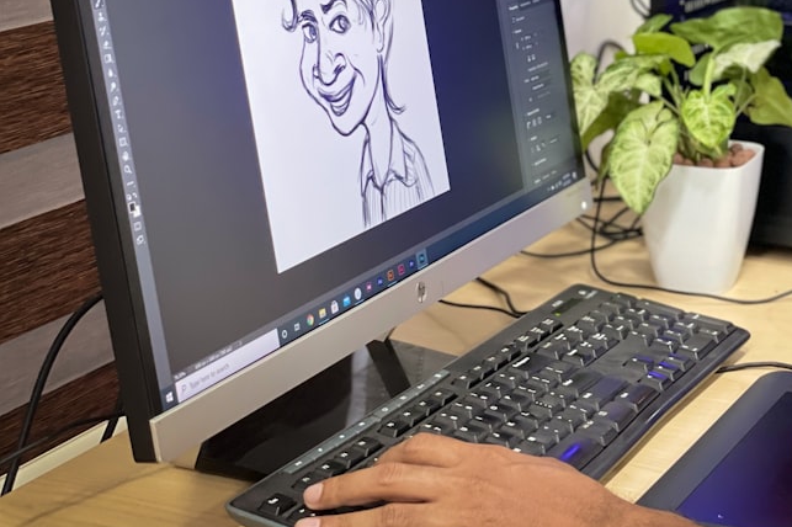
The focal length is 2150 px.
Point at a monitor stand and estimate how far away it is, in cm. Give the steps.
Position in the image: (318, 408)
Endpoints: (197, 469), (446, 354)
Span in pixels = sqrt((446 - 197)^2 + (469 - 354)^2) = 274 px
Actual span ≈ 16.4 cm
Distance = focal length * actual span / span in pixels = 2150 * 16.4 / 274 = 128.7 cm
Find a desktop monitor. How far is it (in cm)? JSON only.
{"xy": [302, 76], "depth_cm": 119.6}
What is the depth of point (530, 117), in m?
1.41
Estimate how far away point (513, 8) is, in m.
1.40
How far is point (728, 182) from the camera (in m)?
1.48
